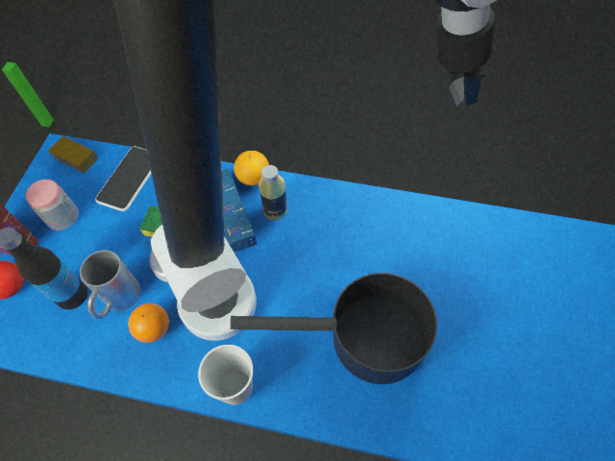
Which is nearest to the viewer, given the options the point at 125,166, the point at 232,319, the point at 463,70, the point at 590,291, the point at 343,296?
the point at 463,70

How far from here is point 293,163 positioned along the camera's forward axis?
81.24 inches

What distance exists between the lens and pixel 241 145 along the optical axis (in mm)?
2119

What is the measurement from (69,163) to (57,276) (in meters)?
0.345

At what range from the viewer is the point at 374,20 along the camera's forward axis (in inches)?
98.66

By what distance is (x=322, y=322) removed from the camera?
80.9cm

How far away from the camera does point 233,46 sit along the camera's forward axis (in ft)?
7.980

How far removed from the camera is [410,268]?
0.962 meters

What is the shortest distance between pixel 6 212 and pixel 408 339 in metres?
0.765

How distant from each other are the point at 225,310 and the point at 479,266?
0.490 m

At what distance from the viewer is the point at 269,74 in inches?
91.73

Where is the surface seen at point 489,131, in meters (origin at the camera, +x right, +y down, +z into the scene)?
(0.781, -0.426, 2.128)

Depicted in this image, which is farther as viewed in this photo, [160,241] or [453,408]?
[453,408]

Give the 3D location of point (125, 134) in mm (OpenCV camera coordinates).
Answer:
(-793, -417, 2163)

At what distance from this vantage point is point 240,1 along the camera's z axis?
2607mm

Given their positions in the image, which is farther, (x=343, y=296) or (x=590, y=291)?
(x=590, y=291)

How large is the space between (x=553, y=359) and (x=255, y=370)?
52.3 cm

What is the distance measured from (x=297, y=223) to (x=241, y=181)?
14.9cm

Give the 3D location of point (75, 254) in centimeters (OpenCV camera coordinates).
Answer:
(-46.4, 4.9, 99.3)

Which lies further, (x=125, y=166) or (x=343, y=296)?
(x=125, y=166)

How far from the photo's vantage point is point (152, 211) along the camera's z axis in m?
1.007

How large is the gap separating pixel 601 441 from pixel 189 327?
706 mm

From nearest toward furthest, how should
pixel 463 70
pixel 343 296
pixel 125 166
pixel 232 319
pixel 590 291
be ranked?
pixel 463 70
pixel 232 319
pixel 343 296
pixel 590 291
pixel 125 166
